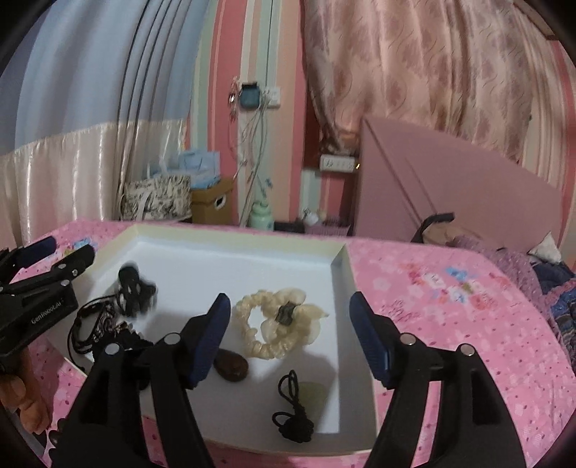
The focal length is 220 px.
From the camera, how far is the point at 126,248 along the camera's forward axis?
0.278m

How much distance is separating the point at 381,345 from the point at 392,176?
33.91 inches

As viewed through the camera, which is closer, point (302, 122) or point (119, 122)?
point (119, 122)

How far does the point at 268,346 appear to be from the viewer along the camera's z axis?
16.3 centimetres

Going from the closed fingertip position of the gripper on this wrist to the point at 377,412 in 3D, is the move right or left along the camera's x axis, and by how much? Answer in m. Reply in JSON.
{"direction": "right", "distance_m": 0.052}

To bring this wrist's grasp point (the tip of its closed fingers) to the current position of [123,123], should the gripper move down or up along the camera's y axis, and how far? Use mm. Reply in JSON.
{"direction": "up", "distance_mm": 366}

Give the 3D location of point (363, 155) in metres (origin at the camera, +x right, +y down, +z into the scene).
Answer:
(0.287, -0.316, 0.787)

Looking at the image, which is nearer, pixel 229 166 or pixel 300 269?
pixel 300 269

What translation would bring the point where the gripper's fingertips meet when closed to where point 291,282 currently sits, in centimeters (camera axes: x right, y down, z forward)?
(0.2, 1.7, 12.9)

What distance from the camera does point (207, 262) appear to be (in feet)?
0.925

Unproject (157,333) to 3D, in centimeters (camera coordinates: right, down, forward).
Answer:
(-12.6, 9.3, 17.2)

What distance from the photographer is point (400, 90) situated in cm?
71.8

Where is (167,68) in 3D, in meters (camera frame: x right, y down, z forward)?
(-0.493, -0.680, 0.602)

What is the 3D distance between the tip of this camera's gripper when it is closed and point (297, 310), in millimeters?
66

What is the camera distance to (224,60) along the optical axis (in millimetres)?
728

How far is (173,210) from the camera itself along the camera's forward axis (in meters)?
0.619

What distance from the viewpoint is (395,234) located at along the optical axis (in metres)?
0.866

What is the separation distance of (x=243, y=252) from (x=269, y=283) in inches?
2.66

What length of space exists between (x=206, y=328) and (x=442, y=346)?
0.690ft

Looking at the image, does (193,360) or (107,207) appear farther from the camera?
(107,207)

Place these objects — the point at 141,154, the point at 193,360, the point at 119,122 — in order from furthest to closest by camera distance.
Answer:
the point at 141,154
the point at 119,122
the point at 193,360

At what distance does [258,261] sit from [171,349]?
0.747ft

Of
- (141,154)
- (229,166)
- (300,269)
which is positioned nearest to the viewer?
(300,269)

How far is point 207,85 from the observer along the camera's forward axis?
0.787 m

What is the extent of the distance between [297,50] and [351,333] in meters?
1.017

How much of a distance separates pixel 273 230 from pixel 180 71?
88.1cm

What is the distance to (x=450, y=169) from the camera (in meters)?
0.768
